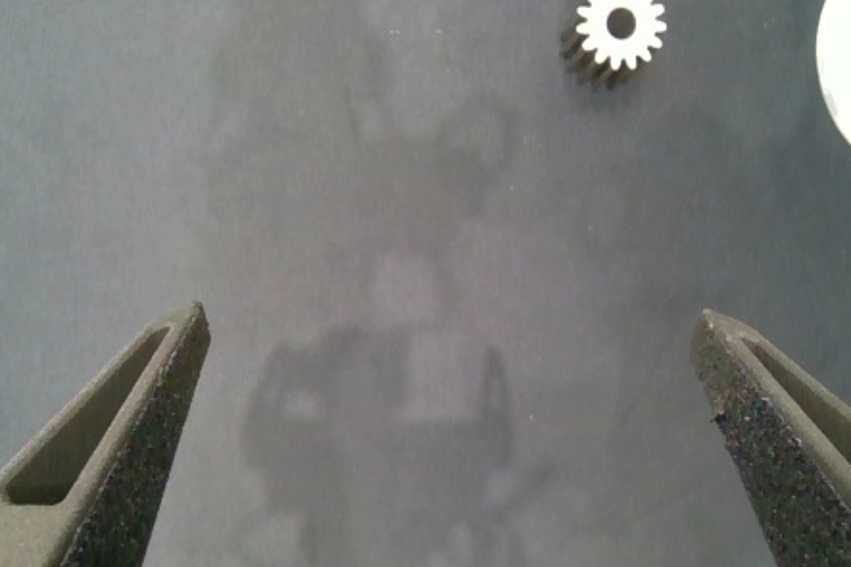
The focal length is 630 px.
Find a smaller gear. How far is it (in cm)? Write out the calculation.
Pixel: (613, 39)
Opposite edges: (563, 40), (661, 40)
Size in pixels = 661 - 563 = 98 px
Real size ≈ 4.5 cm
Distance from the camera = focal length × real size / size in pixels = 630 × 4.5 / 98 = 28.9 cm
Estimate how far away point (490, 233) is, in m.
0.314
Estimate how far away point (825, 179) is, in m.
0.324
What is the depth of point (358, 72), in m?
0.305
